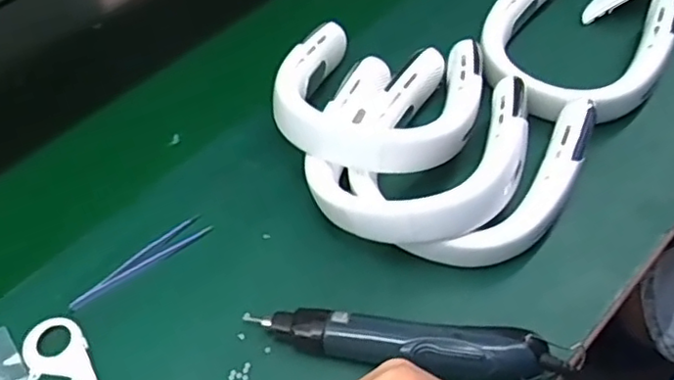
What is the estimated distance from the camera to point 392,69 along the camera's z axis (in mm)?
664

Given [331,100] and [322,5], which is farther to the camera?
[322,5]

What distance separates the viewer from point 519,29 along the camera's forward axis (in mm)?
733

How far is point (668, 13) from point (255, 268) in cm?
49.3

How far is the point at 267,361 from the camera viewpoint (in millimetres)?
515

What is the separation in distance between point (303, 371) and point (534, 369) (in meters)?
0.174

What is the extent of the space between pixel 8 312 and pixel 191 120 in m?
0.260

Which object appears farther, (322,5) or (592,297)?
(322,5)

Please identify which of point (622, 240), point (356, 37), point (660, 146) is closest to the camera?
point (622, 240)

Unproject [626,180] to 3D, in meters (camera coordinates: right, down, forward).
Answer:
(0.273, -0.009, 0.602)

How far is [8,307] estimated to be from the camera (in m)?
0.563

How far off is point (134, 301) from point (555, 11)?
22.08 inches

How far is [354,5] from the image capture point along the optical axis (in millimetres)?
738

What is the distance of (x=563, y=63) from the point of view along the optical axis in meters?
0.725

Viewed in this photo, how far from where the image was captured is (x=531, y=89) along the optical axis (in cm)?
61.2

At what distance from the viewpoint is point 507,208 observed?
534mm

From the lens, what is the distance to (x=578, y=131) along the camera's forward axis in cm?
55.9

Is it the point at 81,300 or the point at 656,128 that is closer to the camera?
the point at 81,300

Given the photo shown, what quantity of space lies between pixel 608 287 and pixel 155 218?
411 millimetres

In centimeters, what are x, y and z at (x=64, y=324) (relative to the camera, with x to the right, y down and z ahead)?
(-22.6, 11.1, 54.4)

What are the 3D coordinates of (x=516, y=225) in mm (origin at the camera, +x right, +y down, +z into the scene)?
(150, 30, 533)

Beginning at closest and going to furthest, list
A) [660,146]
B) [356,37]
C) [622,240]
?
1. [622,240]
2. [660,146]
3. [356,37]

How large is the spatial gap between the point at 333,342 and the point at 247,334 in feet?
0.260
